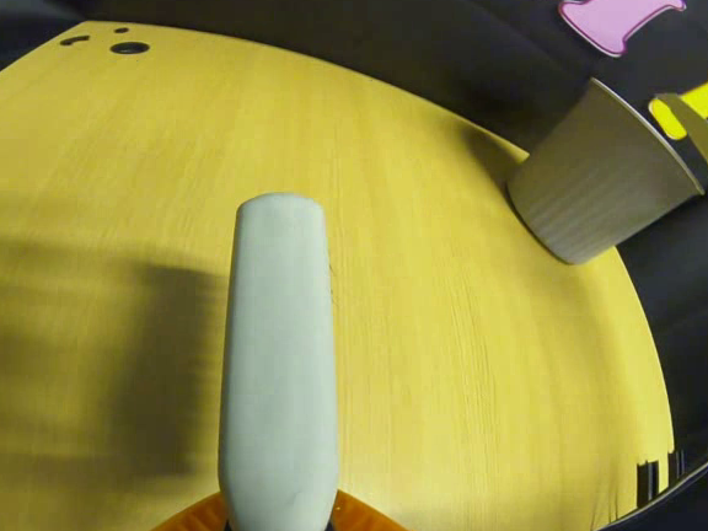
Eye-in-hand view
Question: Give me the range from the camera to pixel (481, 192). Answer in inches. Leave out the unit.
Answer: 20.5

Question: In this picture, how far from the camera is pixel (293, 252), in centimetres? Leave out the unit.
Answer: 14.0

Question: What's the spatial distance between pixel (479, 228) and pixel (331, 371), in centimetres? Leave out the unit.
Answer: 38.7

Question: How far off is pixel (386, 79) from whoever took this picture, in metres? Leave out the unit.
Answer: 0.610

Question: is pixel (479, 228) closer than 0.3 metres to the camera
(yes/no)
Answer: no

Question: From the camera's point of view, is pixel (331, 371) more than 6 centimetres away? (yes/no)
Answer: yes

